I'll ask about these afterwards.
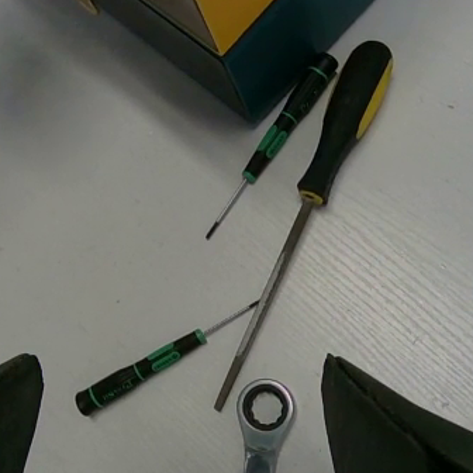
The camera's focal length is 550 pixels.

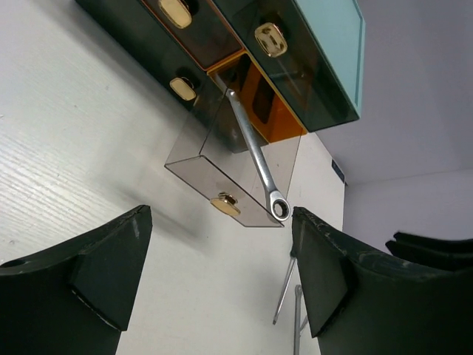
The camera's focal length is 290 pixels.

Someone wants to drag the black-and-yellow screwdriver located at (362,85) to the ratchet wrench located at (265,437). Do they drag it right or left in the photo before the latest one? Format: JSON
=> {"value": "left"}
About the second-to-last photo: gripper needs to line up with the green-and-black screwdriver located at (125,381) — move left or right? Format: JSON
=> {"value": "left"}
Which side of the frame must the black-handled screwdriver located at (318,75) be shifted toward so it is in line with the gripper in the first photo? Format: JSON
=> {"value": "left"}
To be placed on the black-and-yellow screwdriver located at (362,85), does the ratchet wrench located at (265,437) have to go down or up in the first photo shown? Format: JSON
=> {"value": "up"}
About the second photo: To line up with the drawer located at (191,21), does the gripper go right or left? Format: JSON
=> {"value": "left"}
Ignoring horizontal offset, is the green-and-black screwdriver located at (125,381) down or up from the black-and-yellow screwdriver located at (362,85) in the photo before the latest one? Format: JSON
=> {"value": "down"}
